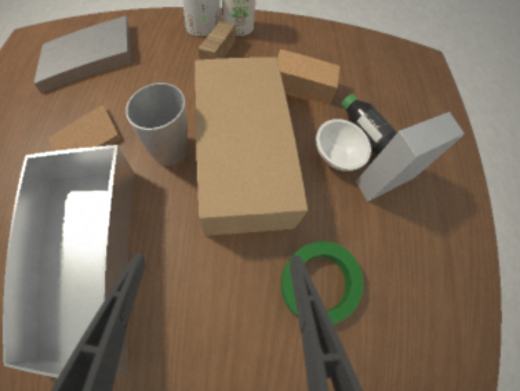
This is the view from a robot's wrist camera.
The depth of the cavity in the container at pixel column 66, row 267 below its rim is 3.1 inches.
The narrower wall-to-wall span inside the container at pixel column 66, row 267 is 5.8 inches.
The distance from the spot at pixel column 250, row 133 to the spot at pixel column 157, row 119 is 5.9 inches.
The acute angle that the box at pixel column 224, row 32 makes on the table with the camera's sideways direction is 70 degrees.
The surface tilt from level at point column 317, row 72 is 0 degrees.
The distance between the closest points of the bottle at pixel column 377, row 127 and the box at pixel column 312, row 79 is 0.8 inches.
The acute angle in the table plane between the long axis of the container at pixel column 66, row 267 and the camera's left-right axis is 86 degrees.
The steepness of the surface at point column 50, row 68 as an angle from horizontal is 1 degree.
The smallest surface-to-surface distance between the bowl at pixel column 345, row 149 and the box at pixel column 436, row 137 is 0.4 inches.
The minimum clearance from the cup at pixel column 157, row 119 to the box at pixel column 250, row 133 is 0.5 inches.
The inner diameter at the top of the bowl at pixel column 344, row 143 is 3.2 inches.
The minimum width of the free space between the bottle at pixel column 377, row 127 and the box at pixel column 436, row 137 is 0.7 inches.
